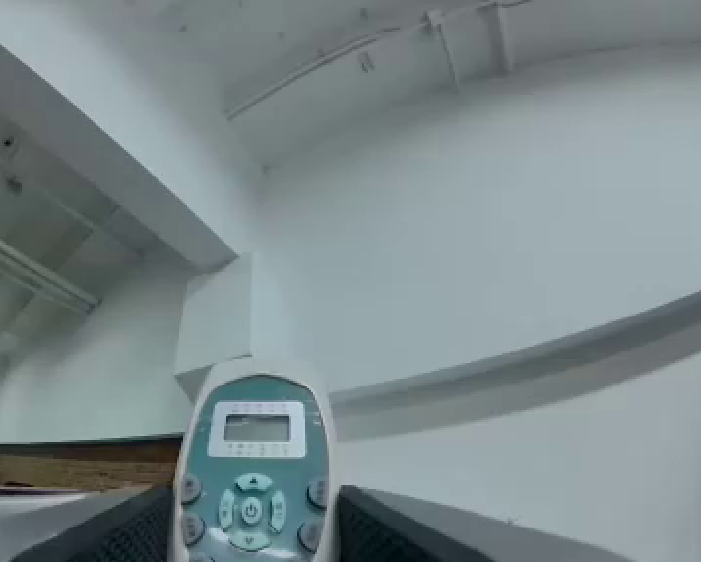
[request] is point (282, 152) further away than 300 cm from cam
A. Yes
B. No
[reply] B. No
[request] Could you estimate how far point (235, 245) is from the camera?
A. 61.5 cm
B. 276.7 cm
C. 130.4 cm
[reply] C. 130.4 cm
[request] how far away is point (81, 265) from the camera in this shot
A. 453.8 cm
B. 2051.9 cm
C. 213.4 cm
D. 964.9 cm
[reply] C. 213.4 cm
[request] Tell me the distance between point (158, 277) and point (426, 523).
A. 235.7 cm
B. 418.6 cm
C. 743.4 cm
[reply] A. 235.7 cm
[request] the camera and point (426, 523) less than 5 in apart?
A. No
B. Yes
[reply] B. Yes
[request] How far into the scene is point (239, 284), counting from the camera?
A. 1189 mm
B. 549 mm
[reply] A. 1189 mm
